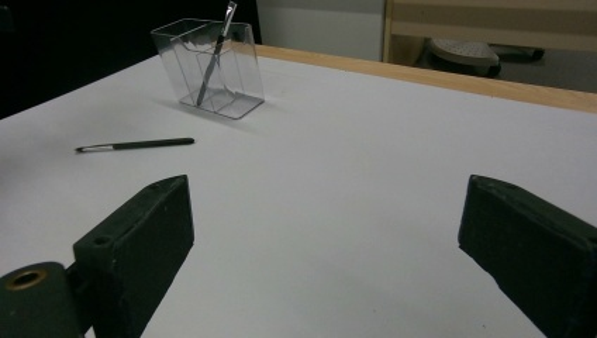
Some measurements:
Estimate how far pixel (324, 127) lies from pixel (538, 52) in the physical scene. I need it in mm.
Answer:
approximately 2035 mm
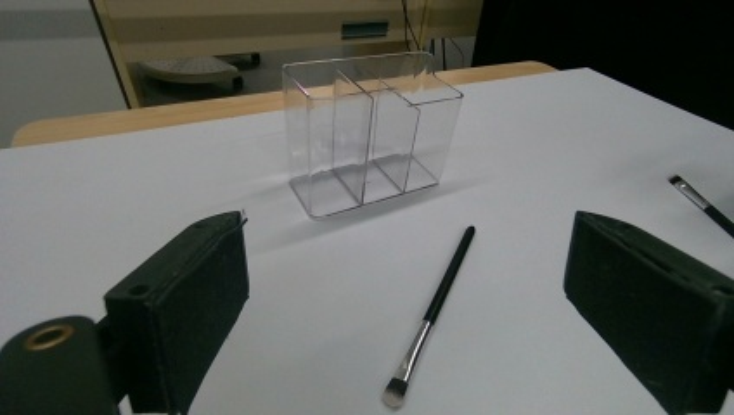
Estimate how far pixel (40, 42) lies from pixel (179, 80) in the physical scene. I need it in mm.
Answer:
approximately 643 mm
